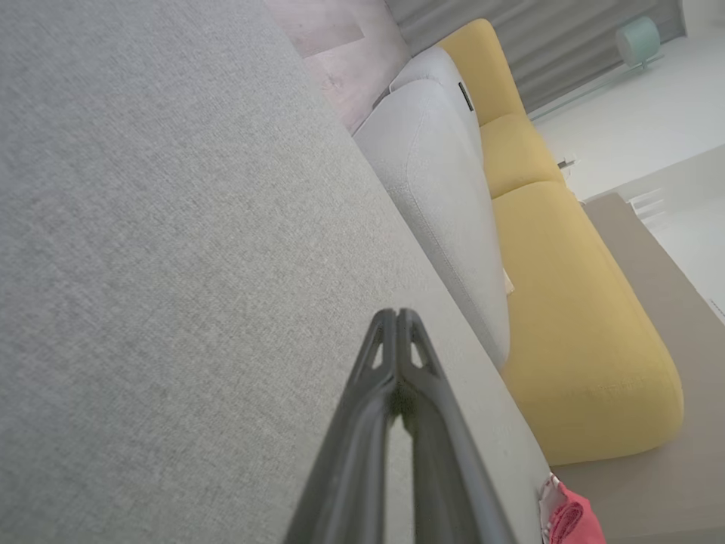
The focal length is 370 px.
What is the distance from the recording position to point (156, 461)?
13.0cm

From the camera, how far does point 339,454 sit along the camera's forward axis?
2.36 inches

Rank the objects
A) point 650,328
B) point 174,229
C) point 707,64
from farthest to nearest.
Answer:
point 707,64
point 650,328
point 174,229

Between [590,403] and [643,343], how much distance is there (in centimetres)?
18.8

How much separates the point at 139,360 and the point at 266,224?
0.332 feet

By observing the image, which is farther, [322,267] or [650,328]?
[650,328]

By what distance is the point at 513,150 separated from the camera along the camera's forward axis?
1.97 metres

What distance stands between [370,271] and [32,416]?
0.708 feet

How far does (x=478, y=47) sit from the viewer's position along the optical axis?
2.50 metres

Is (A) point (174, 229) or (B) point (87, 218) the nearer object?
(B) point (87, 218)

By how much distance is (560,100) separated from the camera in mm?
3158

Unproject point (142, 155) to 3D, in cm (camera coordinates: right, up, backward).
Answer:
(-9.5, 5.1, -16.8)

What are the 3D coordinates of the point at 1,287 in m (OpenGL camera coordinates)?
(-0.108, -0.005, -0.114)

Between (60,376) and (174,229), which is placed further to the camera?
(174,229)

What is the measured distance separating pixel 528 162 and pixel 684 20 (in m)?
2.53

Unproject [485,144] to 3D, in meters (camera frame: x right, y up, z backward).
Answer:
(0.772, 0.802, -2.287)

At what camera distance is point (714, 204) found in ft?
5.45

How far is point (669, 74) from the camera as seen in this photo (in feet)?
7.85

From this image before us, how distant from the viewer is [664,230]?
1716mm

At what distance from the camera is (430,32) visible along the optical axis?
10.623 feet

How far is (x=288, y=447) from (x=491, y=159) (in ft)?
7.03

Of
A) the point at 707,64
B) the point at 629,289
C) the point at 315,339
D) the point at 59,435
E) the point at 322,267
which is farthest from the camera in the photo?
the point at 707,64

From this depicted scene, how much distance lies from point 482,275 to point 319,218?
23.99 inches
